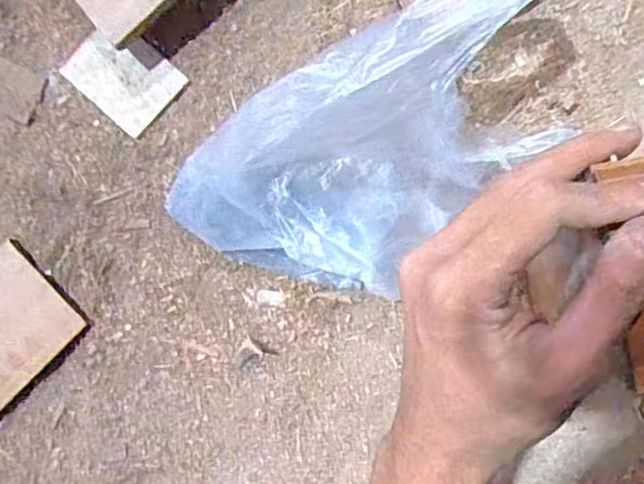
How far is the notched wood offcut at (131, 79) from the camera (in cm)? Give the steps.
Endpoints: (85, 40), (163, 111)
True size ≈ 7.4 cm
Size in pixels = sqrt((163 - 85)^2 + (111 - 40)^2) = 105 px
Focal length ≈ 590 px
Depth = focal length * true size / size in pixels = 590 * 7.4 / 105 = 41.6 cm
